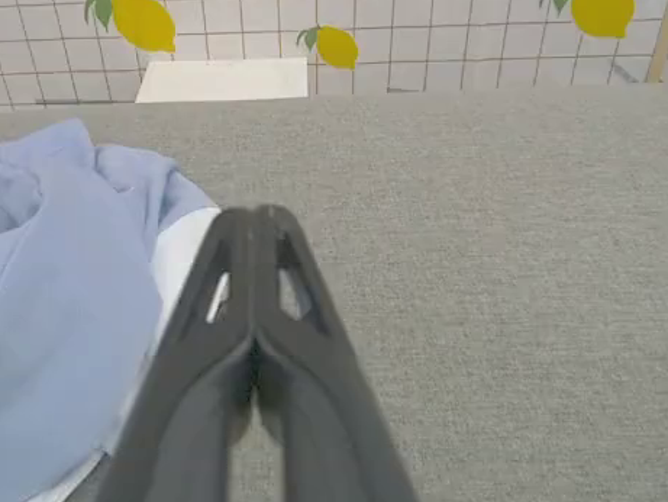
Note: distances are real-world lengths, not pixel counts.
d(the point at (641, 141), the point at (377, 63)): 55 cm
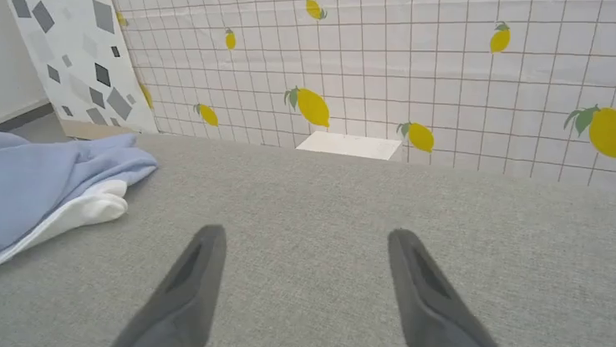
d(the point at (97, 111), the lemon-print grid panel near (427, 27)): 107 cm
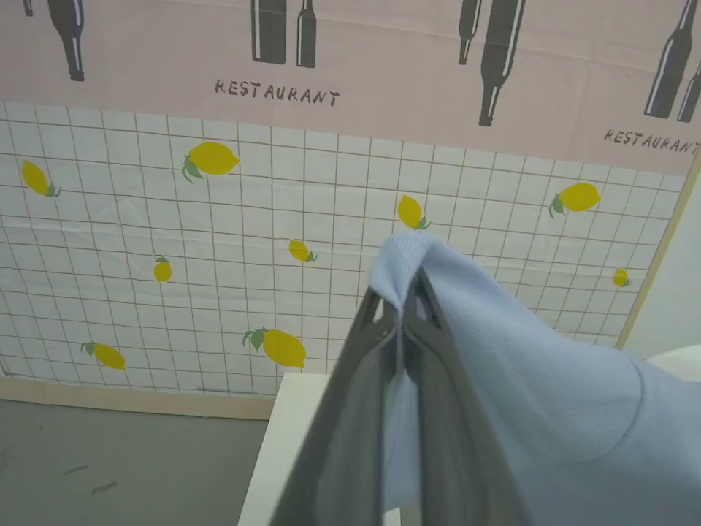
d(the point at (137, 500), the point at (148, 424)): 16 cm
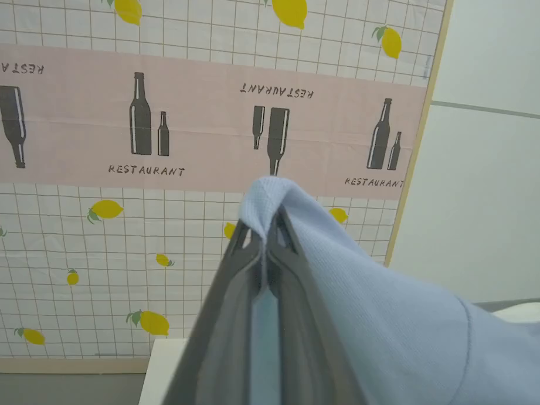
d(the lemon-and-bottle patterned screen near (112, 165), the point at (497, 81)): 114 cm
